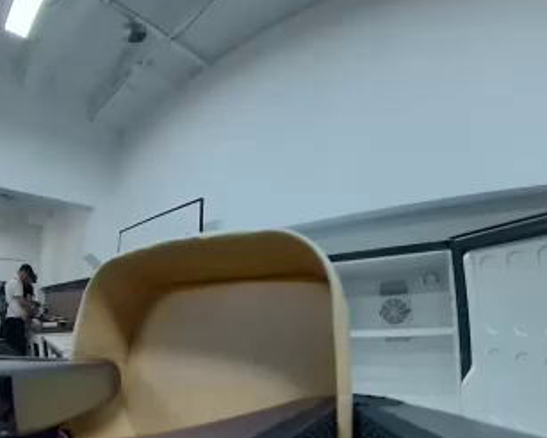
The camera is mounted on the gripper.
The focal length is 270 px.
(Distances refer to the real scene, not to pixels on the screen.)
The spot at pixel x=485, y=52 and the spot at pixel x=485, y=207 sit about 31.9 inches from each other.
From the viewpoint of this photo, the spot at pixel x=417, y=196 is 41.5 inches away.
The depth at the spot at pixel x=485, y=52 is 38.4 inches.
